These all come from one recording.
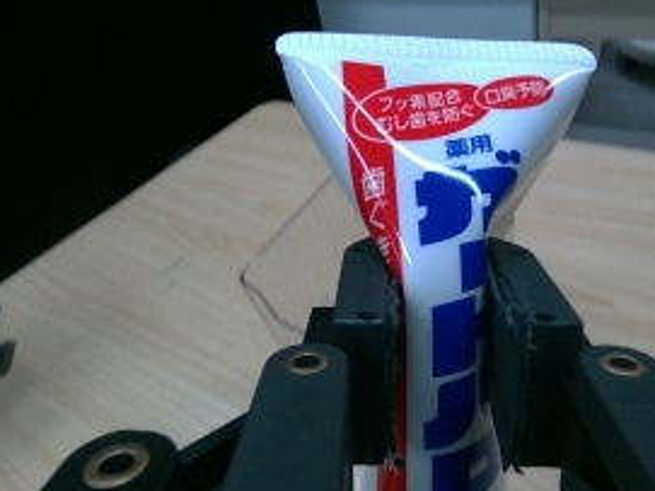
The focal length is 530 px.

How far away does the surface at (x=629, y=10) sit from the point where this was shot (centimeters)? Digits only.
118.4

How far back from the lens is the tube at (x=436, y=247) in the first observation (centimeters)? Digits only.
8.8

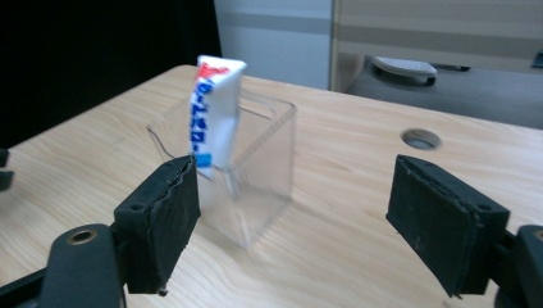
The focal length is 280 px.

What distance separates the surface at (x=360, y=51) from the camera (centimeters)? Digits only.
138.0

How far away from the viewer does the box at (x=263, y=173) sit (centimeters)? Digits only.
23.8

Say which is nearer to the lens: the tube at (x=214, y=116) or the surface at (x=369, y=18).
tube at (x=214, y=116)

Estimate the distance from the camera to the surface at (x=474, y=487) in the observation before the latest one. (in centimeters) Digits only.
9.4

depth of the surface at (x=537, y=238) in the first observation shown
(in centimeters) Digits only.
38.1

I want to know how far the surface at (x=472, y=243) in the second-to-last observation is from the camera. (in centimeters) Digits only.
8.8

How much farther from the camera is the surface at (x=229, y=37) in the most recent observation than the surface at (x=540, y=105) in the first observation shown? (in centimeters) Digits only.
151.9

